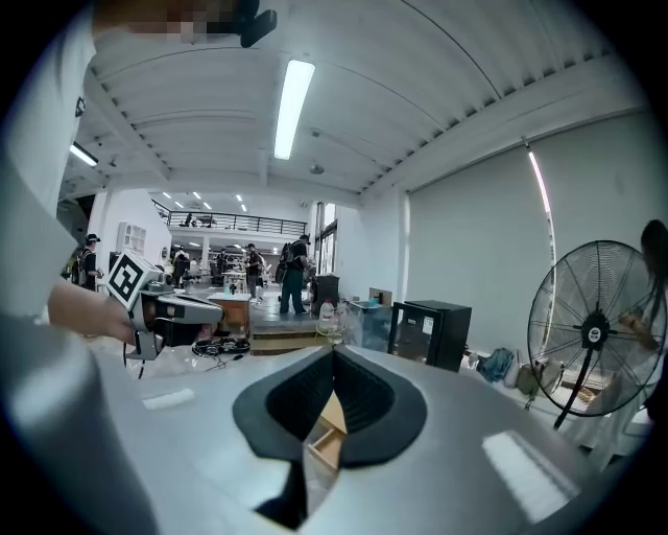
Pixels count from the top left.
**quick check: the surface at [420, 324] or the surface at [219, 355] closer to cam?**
the surface at [420, 324]

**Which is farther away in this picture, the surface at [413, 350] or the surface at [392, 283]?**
the surface at [392, 283]

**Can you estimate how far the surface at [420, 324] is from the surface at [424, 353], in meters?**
0.20m

